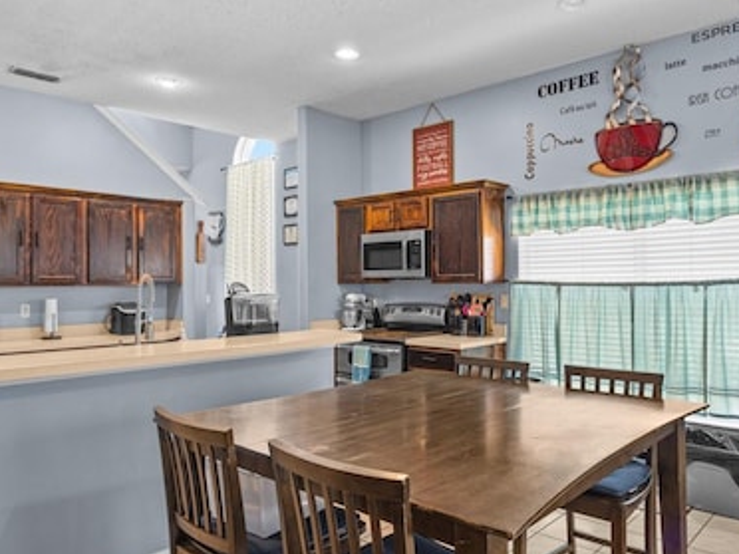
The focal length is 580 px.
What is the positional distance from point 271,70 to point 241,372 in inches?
99.4

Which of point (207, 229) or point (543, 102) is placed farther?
point (207, 229)

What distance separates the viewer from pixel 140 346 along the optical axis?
3005 mm

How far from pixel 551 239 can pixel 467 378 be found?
2.05 meters

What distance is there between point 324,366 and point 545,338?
1.83m

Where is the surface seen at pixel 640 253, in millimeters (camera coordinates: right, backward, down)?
(1936, -4027, -165)

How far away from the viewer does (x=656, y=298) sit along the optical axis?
3.85 m

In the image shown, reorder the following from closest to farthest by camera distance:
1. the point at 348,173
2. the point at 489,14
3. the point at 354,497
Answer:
the point at 354,497
the point at 489,14
the point at 348,173

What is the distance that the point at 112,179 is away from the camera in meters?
5.75

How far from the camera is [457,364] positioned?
3.11 m

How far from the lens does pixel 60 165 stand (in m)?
5.41

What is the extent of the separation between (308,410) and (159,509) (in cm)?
120

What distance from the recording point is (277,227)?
665cm

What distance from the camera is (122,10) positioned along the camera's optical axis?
11.9 feet

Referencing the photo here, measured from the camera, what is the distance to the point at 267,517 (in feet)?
10.1

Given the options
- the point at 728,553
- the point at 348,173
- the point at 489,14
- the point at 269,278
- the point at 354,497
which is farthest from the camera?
the point at 269,278

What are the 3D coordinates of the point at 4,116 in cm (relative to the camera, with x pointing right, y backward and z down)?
(-300, -513, -132)

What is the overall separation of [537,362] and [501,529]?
11.3 ft

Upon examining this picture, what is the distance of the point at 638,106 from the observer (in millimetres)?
4031

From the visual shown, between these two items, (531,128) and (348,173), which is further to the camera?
(348,173)

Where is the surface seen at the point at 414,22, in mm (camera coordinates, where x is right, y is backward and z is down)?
(295, -3721, -1595)

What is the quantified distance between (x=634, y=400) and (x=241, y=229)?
6020 millimetres

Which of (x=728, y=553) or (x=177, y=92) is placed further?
(x=177, y=92)
